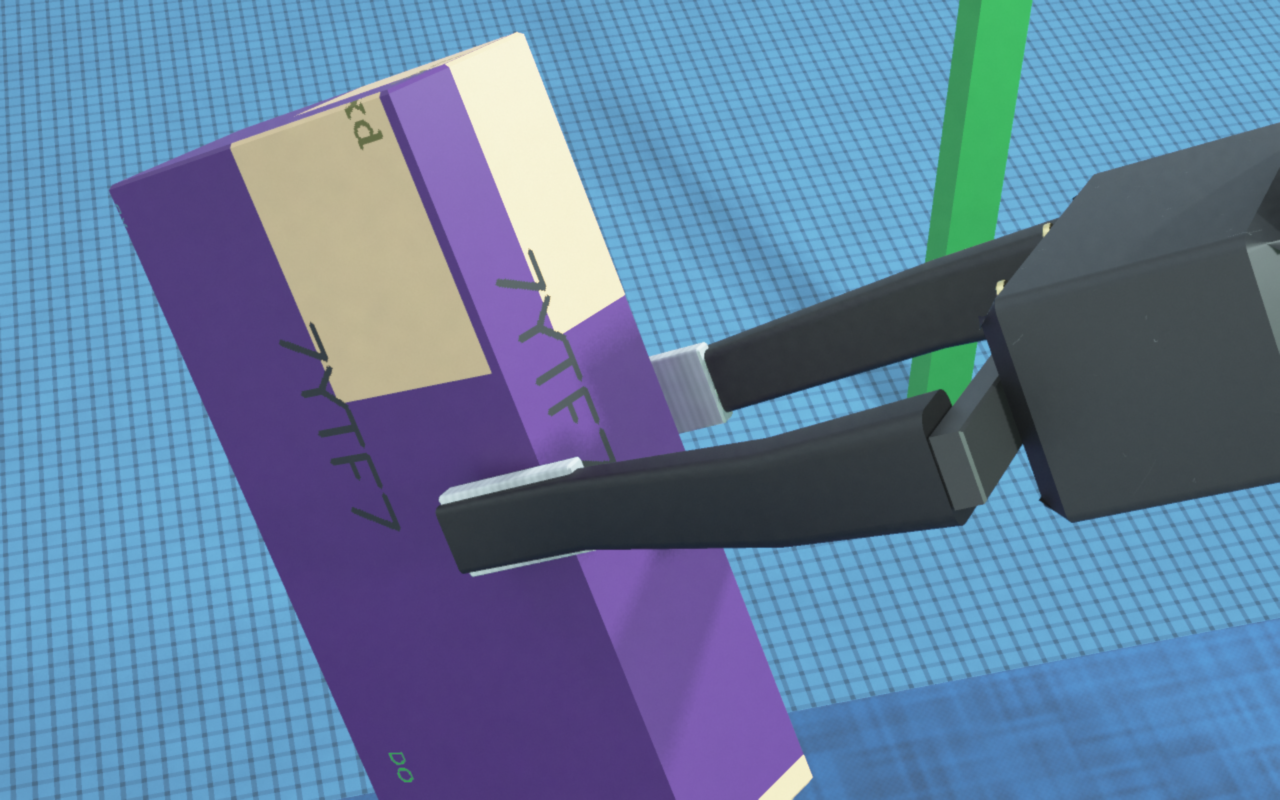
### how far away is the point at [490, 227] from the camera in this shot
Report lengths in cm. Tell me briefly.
39.3 cm.

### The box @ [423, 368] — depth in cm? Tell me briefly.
Roughly 40.3 cm from the viewpoint.

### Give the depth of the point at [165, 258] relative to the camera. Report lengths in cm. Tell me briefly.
Roughly 43.6 cm.

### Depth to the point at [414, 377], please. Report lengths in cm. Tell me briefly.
The camera is 40.5 cm from the point at [414, 377].

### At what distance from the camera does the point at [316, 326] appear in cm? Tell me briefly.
Approximately 41.6 cm.

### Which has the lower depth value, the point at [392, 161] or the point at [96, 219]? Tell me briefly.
The nearer one is the point at [392, 161].

